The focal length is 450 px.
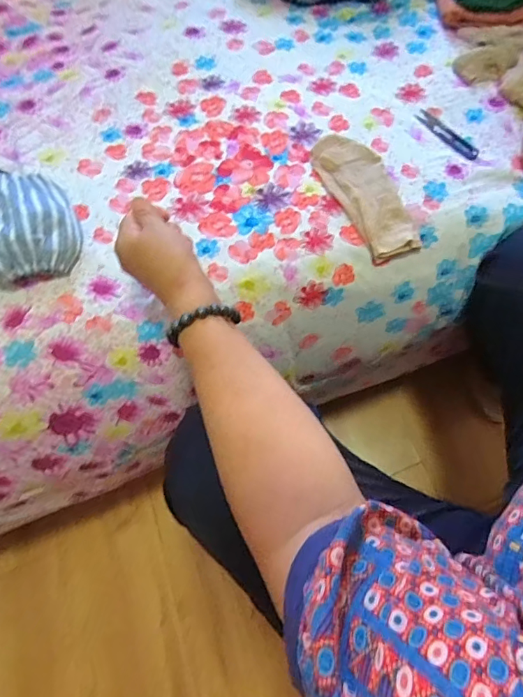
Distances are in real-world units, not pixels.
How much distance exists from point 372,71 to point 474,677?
2.222ft

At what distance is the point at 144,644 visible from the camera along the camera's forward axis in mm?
796

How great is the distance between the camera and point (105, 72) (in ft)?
1.99

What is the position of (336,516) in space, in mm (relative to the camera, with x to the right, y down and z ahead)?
(52, 111, 311)

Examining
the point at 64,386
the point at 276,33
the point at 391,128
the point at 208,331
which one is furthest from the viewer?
the point at 276,33

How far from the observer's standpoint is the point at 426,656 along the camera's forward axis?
0.639ft

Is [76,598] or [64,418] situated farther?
[76,598]

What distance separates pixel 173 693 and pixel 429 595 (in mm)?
718

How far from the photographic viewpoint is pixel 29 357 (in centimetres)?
49.0

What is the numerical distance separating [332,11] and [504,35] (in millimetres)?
263

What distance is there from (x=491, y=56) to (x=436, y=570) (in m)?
0.66

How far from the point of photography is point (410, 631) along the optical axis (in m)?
0.21

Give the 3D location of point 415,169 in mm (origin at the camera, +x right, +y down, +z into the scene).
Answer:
(198, -231, 535)

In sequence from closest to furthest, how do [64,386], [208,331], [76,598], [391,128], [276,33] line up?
1. [208,331]
2. [64,386]
3. [391,128]
4. [276,33]
5. [76,598]

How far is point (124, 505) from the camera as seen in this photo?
2.857 feet

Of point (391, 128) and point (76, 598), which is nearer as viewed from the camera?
point (391, 128)

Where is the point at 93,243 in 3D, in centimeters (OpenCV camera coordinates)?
(-18.5, -12.0, 51.0)

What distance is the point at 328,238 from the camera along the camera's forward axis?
0.52 metres

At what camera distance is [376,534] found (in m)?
0.28

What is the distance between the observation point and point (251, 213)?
52.0 cm

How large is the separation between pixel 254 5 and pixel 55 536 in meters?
0.95

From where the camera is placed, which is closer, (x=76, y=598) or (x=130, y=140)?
(x=130, y=140)

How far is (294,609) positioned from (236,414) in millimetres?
126
